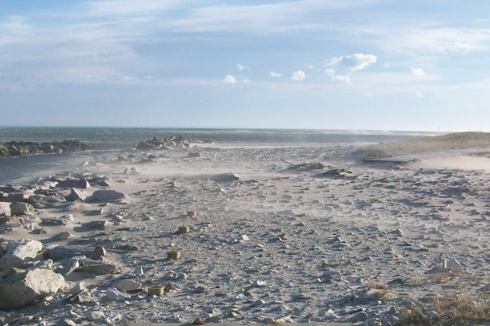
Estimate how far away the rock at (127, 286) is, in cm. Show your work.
Edge pixels: (112, 285), (142, 285)
Actual span ≈ 29.2 cm
Span in pixels = 142 - 112 = 30 px
Focal length ≈ 810 px
Distance = focal length · actual span / span in pixels = 810 · 29.2 / 30 = 788.4 cm
